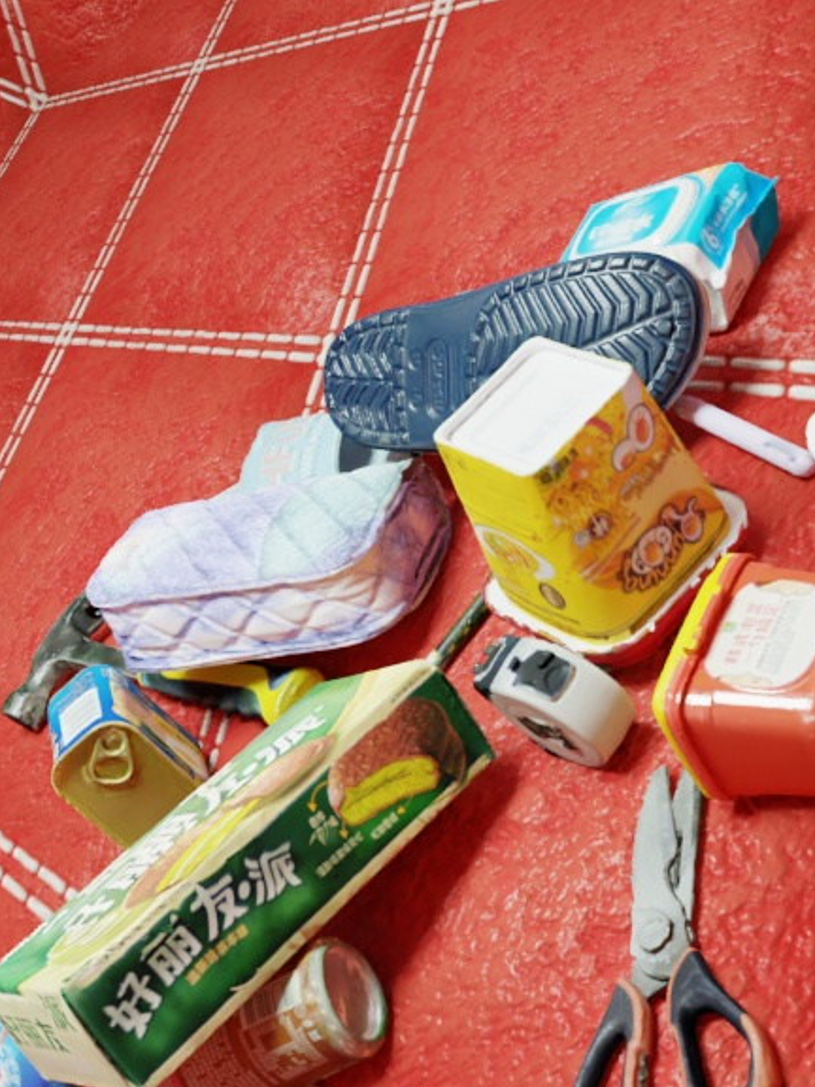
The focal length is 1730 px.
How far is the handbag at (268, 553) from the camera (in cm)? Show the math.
Edge pixels: (86, 597), (450, 544)
Real size across the view ≈ 21.6 cm
Size in pixels = √((450 − 86)² + (597 − 544)²) = 368 px
Depth = focal length × real size ÷ size in pixels = 1730 × 21.6 ÷ 368 = 101.5 cm
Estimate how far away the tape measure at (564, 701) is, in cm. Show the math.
Edge pixels: (489, 648), (622, 741)
Real size across the view ≈ 7.5 cm
Size in pixels = √((622 − 489)² + (741 − 648)²) = 162 px
Depth = focal length × real size ÷ size in pixels = 1730 × 7.5 ÷ 162 = 80.1 cm
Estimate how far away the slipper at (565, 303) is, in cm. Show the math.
Edge pixels: (324, 387), (704, 317)
Real size across the view ≈ 22.0 cm
Size in pixels = √((704 − 324)² + (387 − 317)²) = 386 px
Depth = focal length × real size ÷ size in pixels = 1730 × 22.0 ÷ 386 = 98.6 cm
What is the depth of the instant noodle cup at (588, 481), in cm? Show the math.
Edge pixels: (473, 393), (665, 628)
Real size across the view ≈ 14.5 cm
Size in pixels = √((665 − 473)² + (628 − 393)²) = 303 px
Depth = focal length × real size ÷ size in pixels = 1730 × 14.5 ÷ 303 = 82.8 cm
